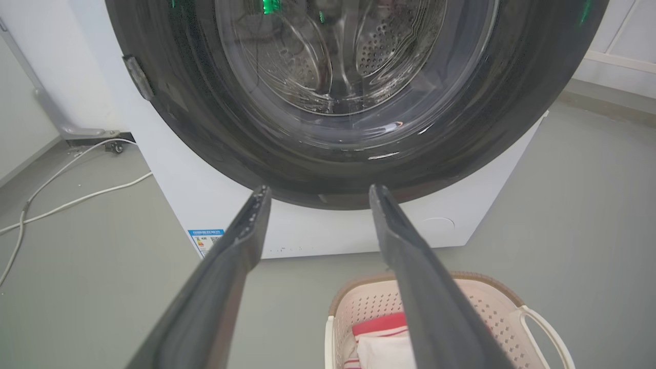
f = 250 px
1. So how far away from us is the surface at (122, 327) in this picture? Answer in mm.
497 millimetres.
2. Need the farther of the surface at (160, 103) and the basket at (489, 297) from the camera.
The basket at (489, 297).
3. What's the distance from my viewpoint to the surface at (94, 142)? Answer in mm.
1004 millimetres.
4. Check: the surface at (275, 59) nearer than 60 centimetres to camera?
Yes.
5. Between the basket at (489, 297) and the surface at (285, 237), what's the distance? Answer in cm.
38.9 centimetres.
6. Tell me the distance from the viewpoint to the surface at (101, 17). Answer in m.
0.259 metres.
